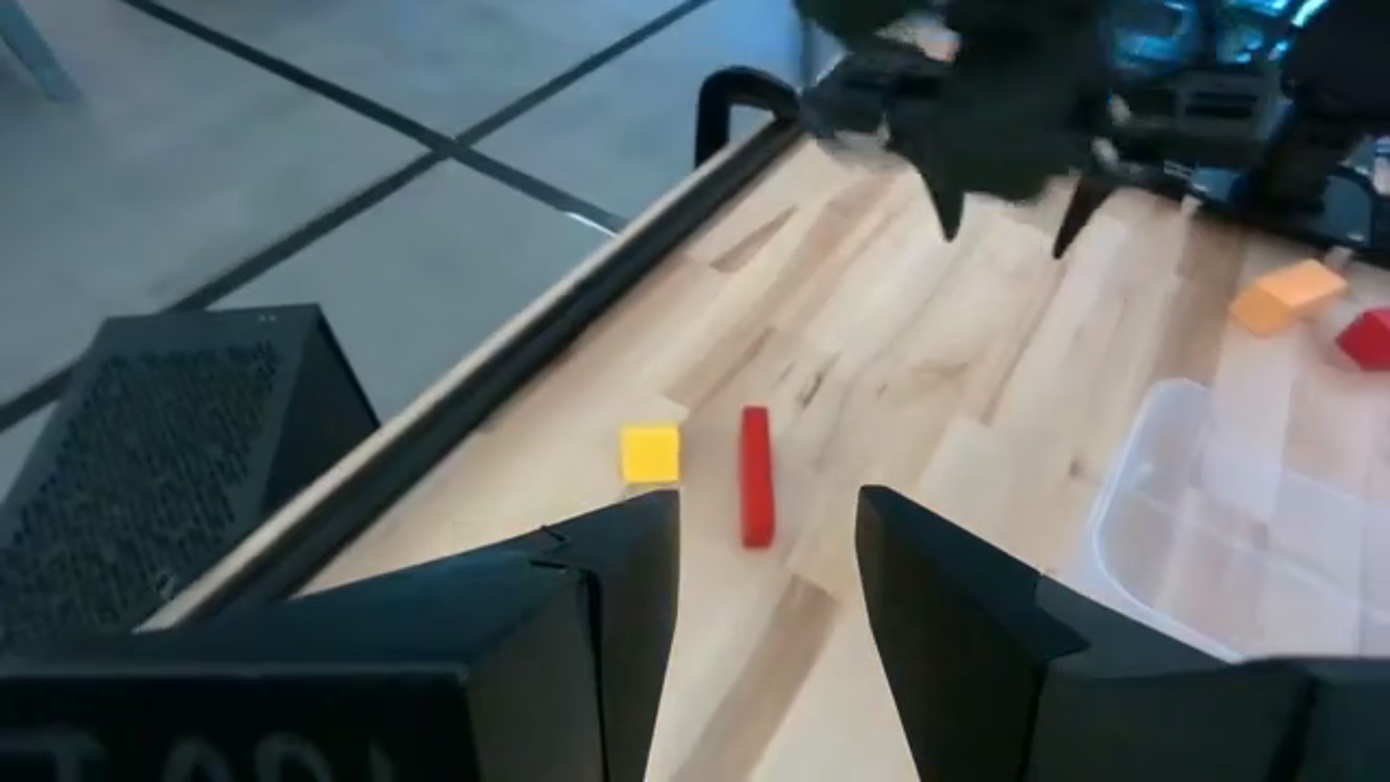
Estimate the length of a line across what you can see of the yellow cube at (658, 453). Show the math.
Real size ≈ 3.1 cm
Endpoints: (622, 453), (678, 453)
Apparent size = 678 - 622 = 56 px
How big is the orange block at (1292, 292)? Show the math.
Real size ≈ 7.2 cm
Endpoints: (1236, 321), (1335, 271)
Apparent size = √((1335 - 1236)² + (321 - 271)²) = 111 px
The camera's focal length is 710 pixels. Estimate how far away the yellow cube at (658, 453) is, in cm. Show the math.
Depth = focal length × real size / apparent size = 710 × 3.1 / 56 = 39.3 cm
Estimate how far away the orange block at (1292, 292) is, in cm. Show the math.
Depth = focal length × real size / apparent size = 710 × 7.2 / 111 = 46.1 cm
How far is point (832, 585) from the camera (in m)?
0.353
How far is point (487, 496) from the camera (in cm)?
37.9
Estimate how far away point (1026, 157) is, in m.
0.264
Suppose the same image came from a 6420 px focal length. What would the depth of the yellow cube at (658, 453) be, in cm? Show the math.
Depth = focal length × real size / apparent size = 6420 × 3.1 / 56 = 355.4 cm
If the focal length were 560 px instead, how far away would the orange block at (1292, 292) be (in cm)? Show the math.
Depth = focal length × real size / apparent size = 560 × 7.2 / 111 = 36.3 cm
